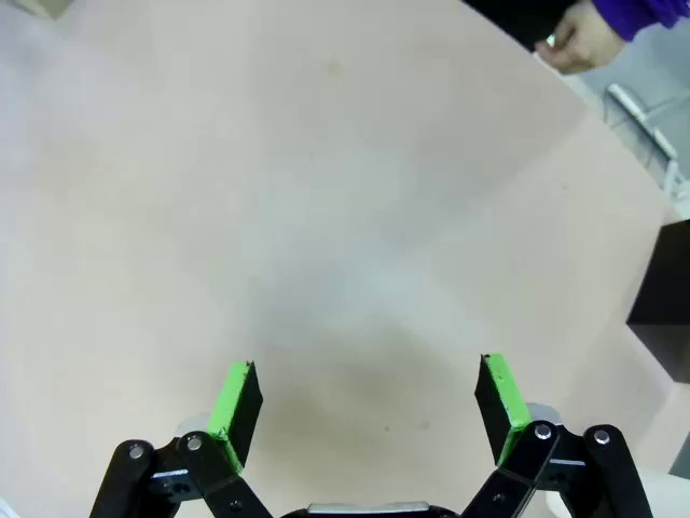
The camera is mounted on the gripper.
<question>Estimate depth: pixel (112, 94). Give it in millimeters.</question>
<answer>About 245 millimetres.</answer>
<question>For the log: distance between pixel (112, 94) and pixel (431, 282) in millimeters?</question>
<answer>Roughly 277 millimetres in a straight line.</answer>
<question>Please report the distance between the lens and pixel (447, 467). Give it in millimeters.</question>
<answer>Depth: 249 millimetres.</answer>
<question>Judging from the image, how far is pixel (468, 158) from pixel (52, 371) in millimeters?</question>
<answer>Just about 344 millimetres.</answer>
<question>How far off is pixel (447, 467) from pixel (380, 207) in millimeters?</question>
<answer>Best guess: 190 millimetres.</answer>
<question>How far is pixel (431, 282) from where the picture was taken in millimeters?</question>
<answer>Looks like 260 millimetres.</answer>
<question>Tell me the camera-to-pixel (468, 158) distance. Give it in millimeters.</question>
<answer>Roughly 272 millimetres.</answer>
